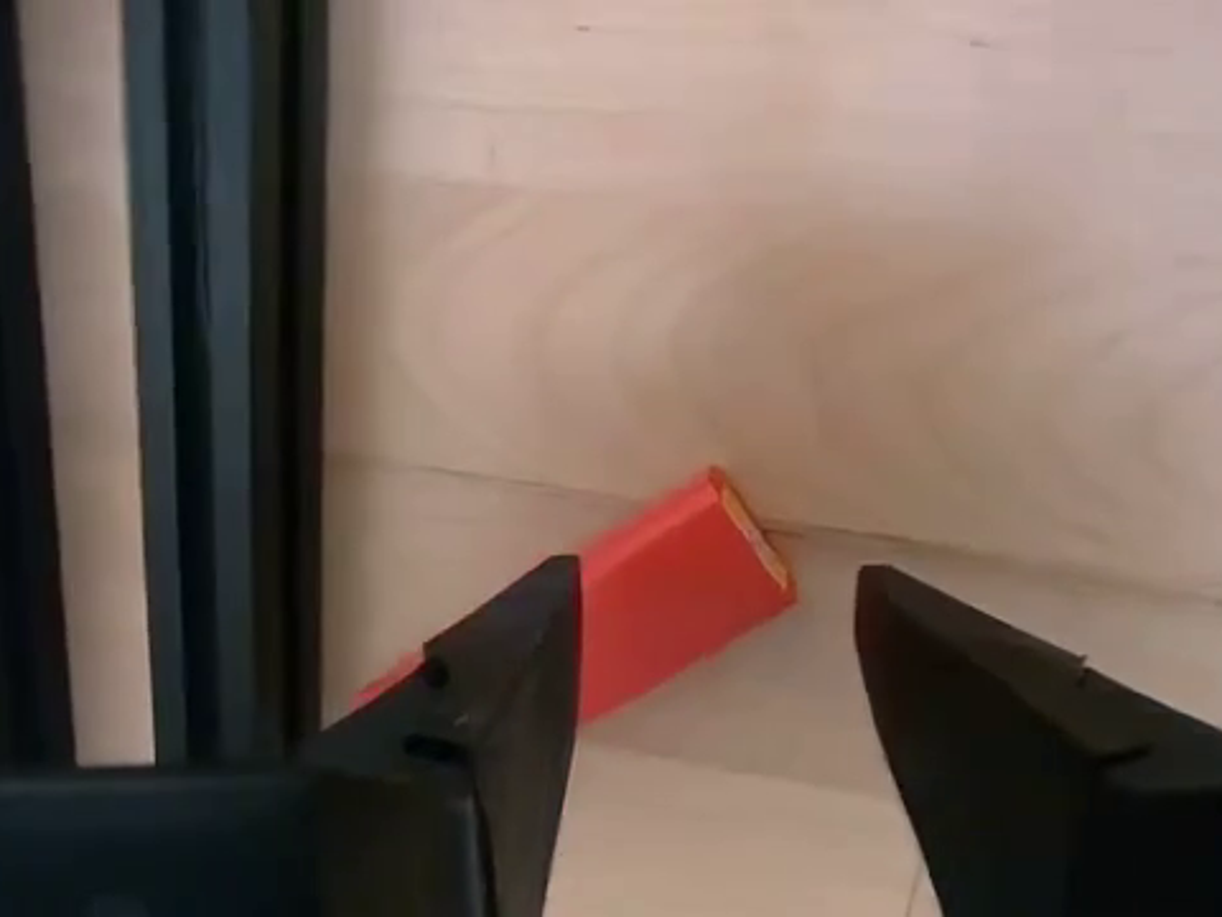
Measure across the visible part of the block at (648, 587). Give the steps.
True span ≈ 2.5 cm
Edges: (613, 529), (696, 663)
Span in the image = √((696 - 613)² + (663 - 529)²) = 158 px
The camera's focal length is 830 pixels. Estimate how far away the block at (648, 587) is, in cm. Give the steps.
Depth = focal length × true span / span in the image = 830 × 2.5 / 158 = 13.1 cm
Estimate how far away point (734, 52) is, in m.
0.118
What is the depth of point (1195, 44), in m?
0.110
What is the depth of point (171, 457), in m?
0.126
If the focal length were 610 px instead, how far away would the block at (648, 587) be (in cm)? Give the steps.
Depth = focal length × true span / span in the image = 610 × 2.5 / 158 = 9.7 cm
